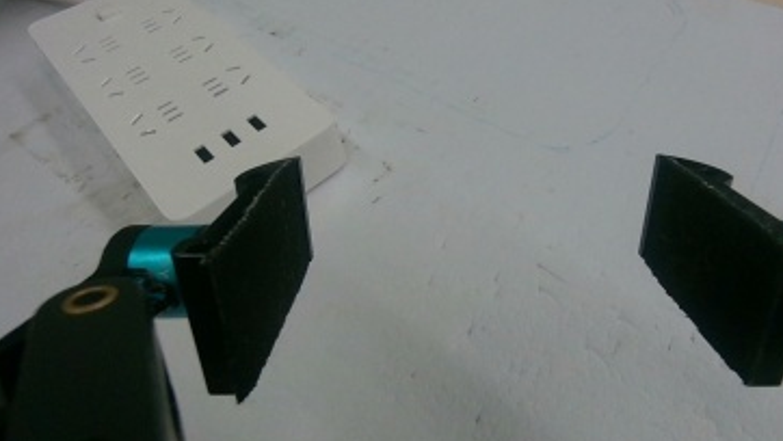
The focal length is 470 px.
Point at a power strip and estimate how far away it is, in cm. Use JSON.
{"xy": [176, 91], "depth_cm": 24.3}
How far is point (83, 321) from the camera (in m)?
0.063
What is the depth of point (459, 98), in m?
0.271
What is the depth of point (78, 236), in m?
0.227
